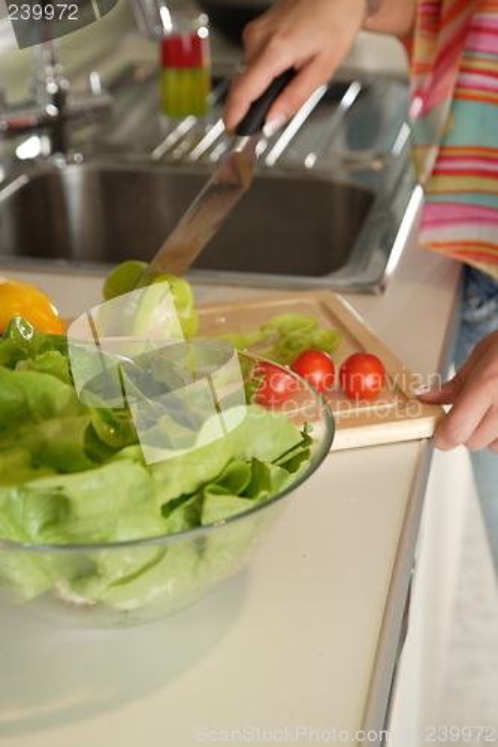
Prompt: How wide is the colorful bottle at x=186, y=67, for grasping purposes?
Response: Something like 0.05 metres.

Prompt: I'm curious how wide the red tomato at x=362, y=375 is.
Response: That'd be about 0.03 metres.

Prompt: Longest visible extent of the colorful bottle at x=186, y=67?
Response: My estimate is 0.11 metres.

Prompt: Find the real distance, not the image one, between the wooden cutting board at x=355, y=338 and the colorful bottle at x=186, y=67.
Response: They're about 0.61 metres apart.

